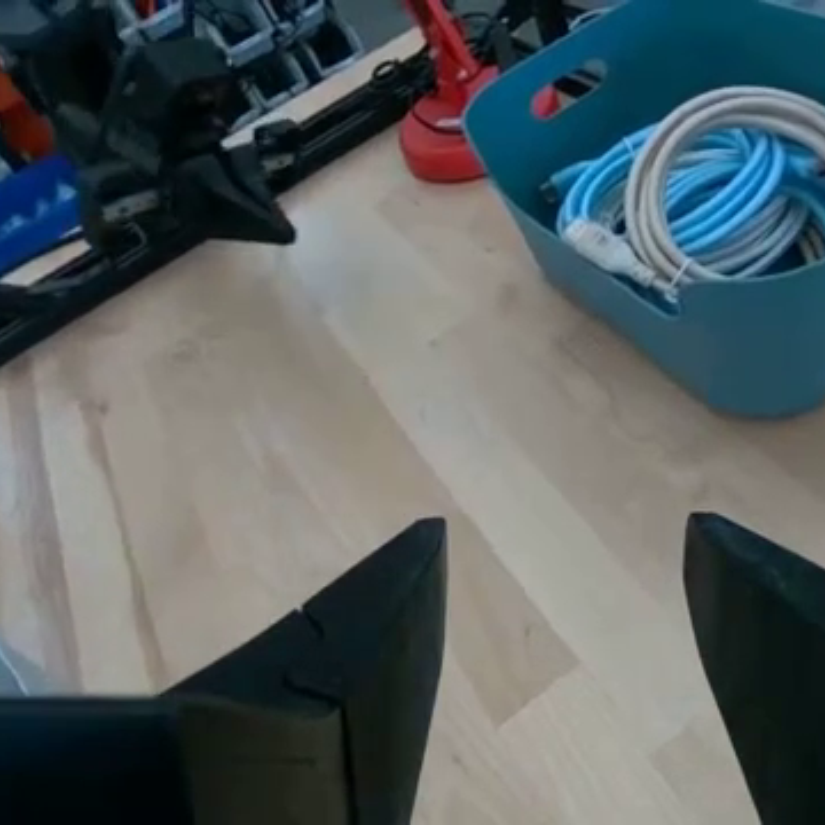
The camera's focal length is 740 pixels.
### Estimate how far the teal bin located at 787,344 sits to the left or right of the gripper tips. [millimeters]
Right 121 mm

### Give the depth of the teal bin located at 787,344 relative to the camera. [millimeters]
~331 mm

